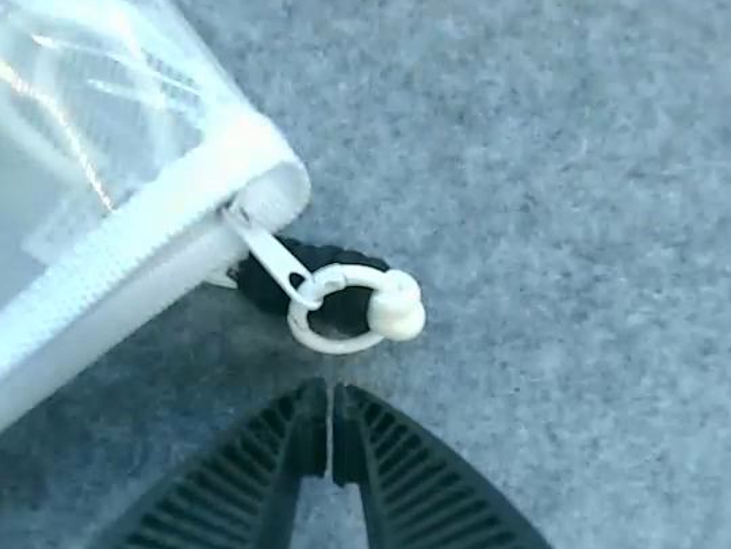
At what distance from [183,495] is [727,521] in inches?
4.37

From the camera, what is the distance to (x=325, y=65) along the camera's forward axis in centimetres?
14.7

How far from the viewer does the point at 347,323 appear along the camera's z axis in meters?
0.131

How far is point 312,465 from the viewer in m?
0.121

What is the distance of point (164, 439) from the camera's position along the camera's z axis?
135 mm

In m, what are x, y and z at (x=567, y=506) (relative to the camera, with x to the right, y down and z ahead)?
(0.043, 0.049, 0.129)

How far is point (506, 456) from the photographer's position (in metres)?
0.131

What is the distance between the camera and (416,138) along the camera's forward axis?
14.3 centimetres

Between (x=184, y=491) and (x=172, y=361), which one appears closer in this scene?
(x=184, y=491)

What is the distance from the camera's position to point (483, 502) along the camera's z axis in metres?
0.093

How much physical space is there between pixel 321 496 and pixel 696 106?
0.123 m

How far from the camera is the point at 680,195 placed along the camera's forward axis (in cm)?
13.8

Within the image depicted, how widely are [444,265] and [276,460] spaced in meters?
0.058

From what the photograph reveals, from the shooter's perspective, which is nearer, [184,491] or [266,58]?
[184,491]

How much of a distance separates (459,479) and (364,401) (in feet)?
0.090

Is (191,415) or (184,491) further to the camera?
(191,415)

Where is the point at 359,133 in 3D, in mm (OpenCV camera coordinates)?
(-1, -33, 144)

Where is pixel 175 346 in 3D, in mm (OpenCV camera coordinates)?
(-43, 16, 139)

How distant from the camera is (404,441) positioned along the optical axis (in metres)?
0.107

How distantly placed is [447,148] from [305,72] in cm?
3.9

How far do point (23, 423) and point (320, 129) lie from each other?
94 mm
